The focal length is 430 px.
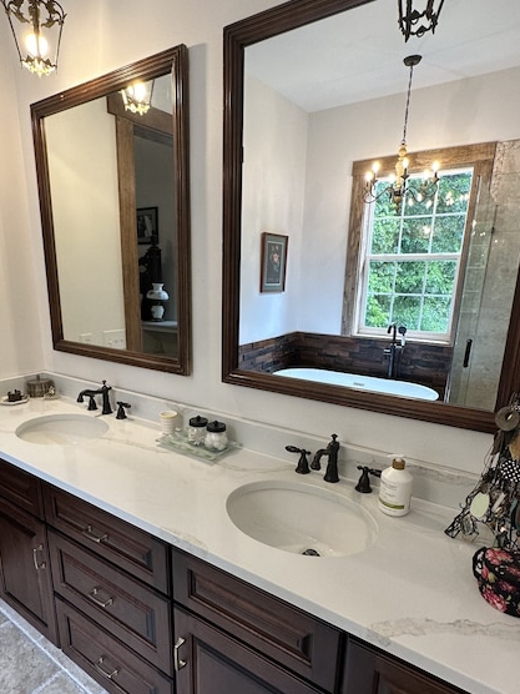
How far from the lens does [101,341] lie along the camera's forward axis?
196 centimetres

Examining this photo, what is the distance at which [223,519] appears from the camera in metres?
1.12

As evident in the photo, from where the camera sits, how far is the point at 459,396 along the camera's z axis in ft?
3.94

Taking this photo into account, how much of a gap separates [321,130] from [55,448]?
140 centimetres

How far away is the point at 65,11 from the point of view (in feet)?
5.77

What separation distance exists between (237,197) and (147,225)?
1.52ft

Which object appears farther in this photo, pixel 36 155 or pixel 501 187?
pixel 36 155

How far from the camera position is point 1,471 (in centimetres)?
155

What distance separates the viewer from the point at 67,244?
2.01m

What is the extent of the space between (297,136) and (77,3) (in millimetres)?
1124

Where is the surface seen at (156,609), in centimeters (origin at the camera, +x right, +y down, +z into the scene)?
(-30, 76, 115)

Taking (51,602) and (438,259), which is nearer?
(438,259)

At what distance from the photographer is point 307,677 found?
895 mm

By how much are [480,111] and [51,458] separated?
1.61m

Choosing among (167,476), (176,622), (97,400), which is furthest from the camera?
(97,400)

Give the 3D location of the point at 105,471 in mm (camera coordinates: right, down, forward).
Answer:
(-523, 422, 1360)

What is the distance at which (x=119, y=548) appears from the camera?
1.21 meters

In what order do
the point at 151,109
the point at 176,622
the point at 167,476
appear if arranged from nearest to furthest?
the point at 176,622, the point at 167,476, the point at 151,109

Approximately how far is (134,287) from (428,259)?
115cm

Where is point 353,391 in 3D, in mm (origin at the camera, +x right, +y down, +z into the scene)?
(281, 146, 1344)

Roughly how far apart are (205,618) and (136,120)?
5.71 feet

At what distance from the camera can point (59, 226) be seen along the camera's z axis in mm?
2006

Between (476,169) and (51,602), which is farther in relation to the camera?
(51,602)
